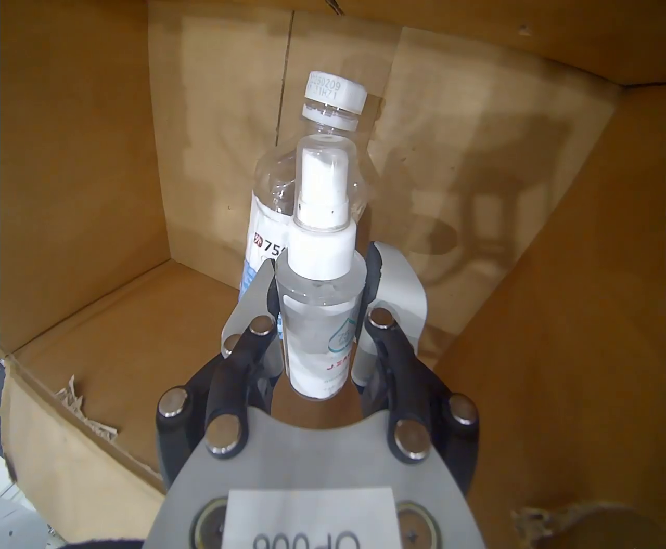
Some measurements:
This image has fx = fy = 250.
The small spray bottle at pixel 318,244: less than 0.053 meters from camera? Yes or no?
no
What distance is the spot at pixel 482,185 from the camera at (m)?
0.137
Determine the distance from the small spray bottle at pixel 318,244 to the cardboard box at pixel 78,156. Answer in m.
0.191
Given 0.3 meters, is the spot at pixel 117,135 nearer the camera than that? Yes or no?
yes
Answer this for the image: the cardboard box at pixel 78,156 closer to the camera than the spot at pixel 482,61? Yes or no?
no
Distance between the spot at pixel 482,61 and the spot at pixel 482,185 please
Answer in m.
0.061
